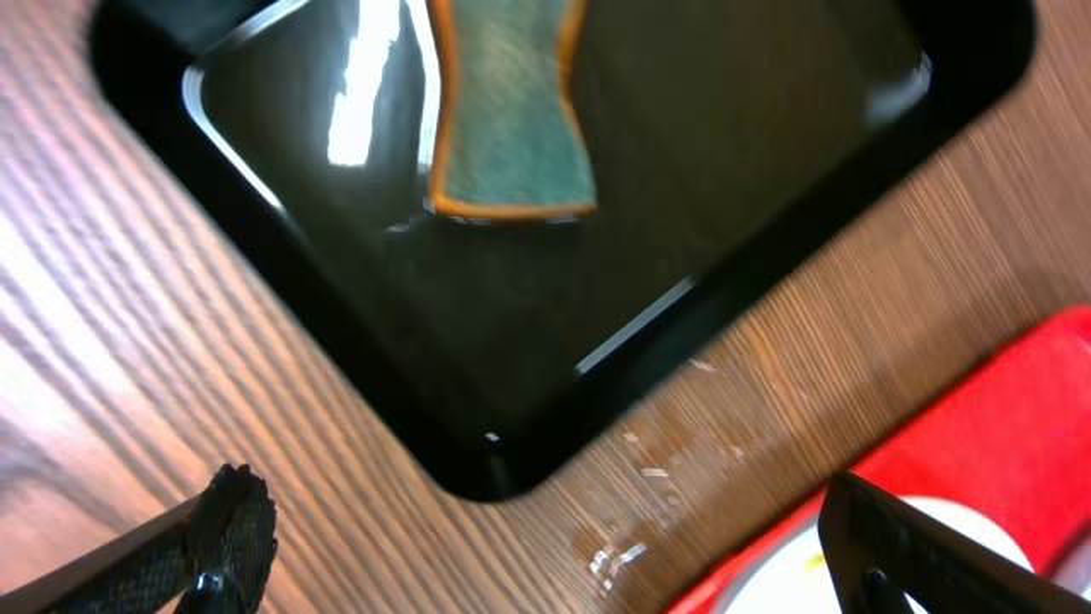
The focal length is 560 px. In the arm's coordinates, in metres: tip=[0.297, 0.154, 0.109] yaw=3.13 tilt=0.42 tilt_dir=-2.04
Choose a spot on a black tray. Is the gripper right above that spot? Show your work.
Black tray: pixel (733, 188)
Where the gripper would land: (483, 369)
Error right in the image ≈ 0.102 m
Error up in the image ≈ 0.072 m
Image right, in the arm's axes = (cos(yaw), sin(yaw)) = (cos(3.13), sin(3.13)) = (-1.000, 0.012)
Image up, in the arm's axes = (-sin(yaw), cos(yaw)) = (-0.012, -1.000)
Move = error right · image right + error up · image up = 0.102 · (-1.000, 0.012) + 0.072 · (-0.012, -1.000) = (-0.103, -0.071) m
New position = tip + move = (0.297, 0.154) + (-0.103, -0.071) = (0.194, 0.083) m
Length of the move = √((-0.103)² + (-0.071)²) = 0.125 m
Lined up (within 0.02 m)? 0.125 ≥ 0.02, so no
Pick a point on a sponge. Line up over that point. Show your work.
Sponge: pixel (508, 127)
Where the gripper would land: (483, 369)
Error right in the image ≈ 0.006 m
Error up in the image ≈ 0.084 m
Image right, in the arm's axes = (cos(yaw), sin(yaw)) = (cos(3.13), sin(3.13)) = (-1.000, 0.012)
Image up, in the arm's axes = (-sin(yaw), cos(yaw)) = (-0.012, -1.000)
Move = error right · image right + error up · image up = 0.006 · (-1.000, 0.012) + 0.084 · (-0.012, -1.000) = (-0.007, -0.084) m
New position = tip + move = (0.297, 0.154) + (-0.007, -0.084) = (0.290, 0.070) m
Length of the move = √((-0.007)² + (-0.084)²) = 0.084 m
Lined up already (within 0.02 m)? 0.084 ≥ 0.02, so no
